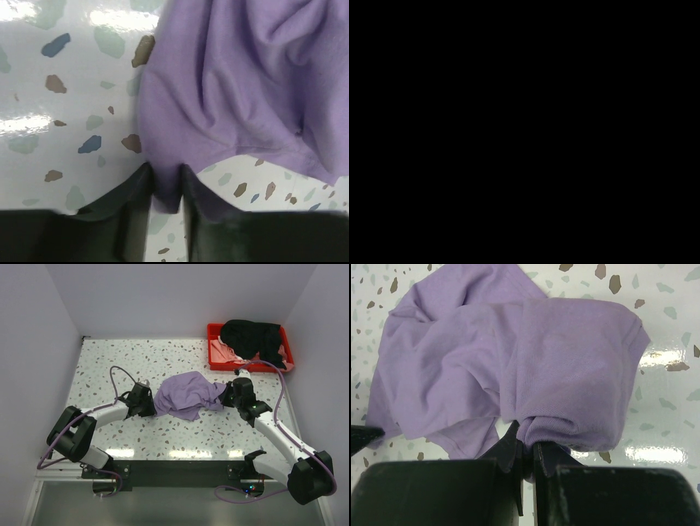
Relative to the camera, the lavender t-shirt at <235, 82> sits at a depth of 12.9 centimetres.
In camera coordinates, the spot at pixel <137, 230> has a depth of 9.1 centimetres.
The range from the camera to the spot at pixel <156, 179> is 14.9 centimetres.
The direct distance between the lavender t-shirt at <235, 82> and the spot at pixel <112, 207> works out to 9.7 centimetres.
